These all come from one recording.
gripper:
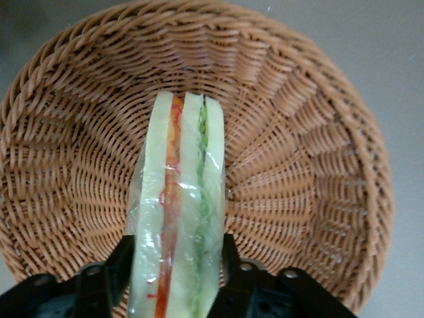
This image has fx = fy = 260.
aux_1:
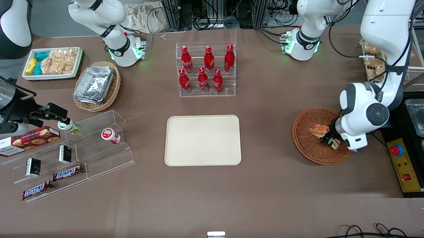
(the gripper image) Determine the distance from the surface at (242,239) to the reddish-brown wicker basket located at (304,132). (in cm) 10.5
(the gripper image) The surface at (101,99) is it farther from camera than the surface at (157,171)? yes
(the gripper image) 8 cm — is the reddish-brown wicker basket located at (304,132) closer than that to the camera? no
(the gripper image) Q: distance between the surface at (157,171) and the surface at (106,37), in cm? 9.4
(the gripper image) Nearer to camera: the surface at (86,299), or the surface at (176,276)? surface at (86,299)
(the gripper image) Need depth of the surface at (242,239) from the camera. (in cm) 22.5
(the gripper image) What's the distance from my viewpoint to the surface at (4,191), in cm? 19.7
